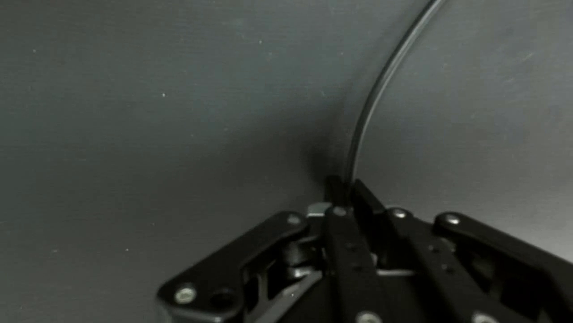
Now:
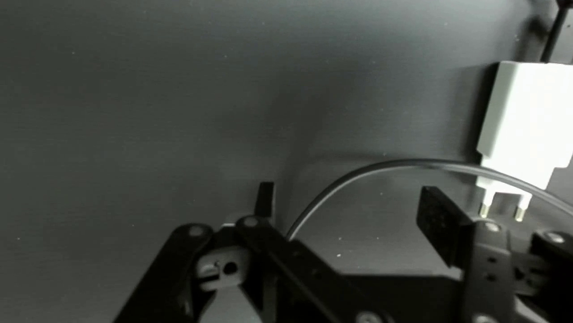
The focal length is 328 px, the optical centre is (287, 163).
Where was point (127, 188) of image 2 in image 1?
out of view
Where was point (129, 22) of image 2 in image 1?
out of view
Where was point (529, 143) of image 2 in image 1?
out of view
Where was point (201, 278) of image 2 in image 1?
on the gripper
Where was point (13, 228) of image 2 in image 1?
out of view
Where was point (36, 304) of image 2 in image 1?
[37, 16]
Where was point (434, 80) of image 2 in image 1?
out of view
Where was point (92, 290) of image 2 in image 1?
out of view
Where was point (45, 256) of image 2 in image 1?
out of view
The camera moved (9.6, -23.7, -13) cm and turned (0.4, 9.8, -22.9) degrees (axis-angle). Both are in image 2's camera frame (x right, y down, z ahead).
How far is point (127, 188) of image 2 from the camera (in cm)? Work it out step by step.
Match in image 1: out of view, so can't triangulate
Estimated depth ~ 22.6 cm
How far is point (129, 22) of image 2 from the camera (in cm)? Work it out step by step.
Match in image 1: out of view, so can't triangulate
Estimated depth ~ 18.9 cm
